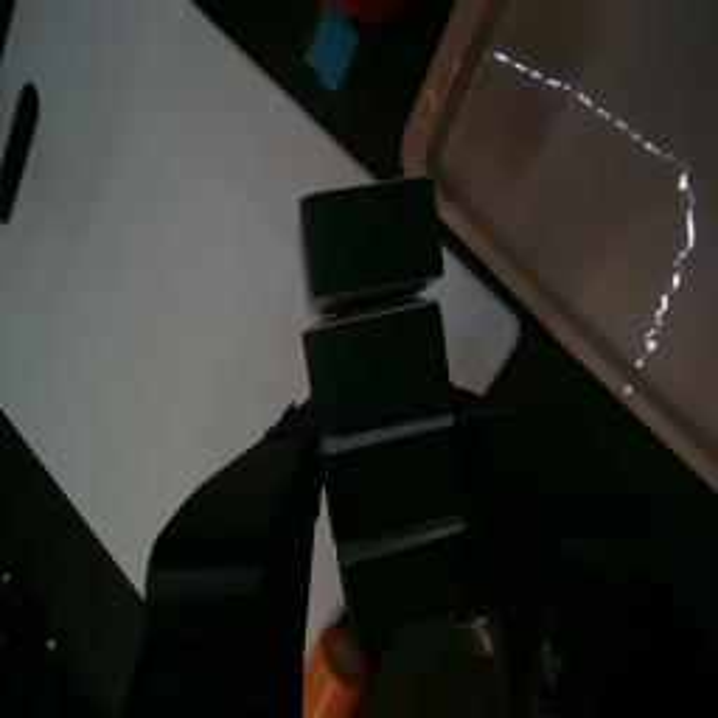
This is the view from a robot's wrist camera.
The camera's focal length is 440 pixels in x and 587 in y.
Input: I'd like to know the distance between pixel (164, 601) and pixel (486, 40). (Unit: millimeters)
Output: 229 mm
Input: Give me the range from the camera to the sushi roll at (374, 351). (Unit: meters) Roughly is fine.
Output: 0.11 m
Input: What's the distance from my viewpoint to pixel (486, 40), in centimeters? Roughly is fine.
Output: 22 cm
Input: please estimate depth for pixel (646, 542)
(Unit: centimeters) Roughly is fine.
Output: 7 cm
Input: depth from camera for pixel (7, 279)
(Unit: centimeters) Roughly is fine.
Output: 34 cm
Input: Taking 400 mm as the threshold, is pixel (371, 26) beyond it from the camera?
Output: No
